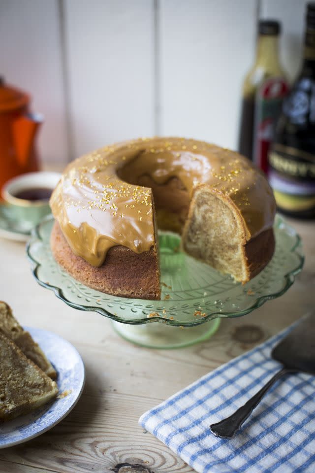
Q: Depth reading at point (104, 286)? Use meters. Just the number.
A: 0.787
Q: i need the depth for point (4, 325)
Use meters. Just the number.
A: 0.757
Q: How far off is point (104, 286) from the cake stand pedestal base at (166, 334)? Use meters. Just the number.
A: 0.099
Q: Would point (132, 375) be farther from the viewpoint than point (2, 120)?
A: no
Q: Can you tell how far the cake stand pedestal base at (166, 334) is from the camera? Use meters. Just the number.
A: 0.835
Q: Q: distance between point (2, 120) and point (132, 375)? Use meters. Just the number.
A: 0.441
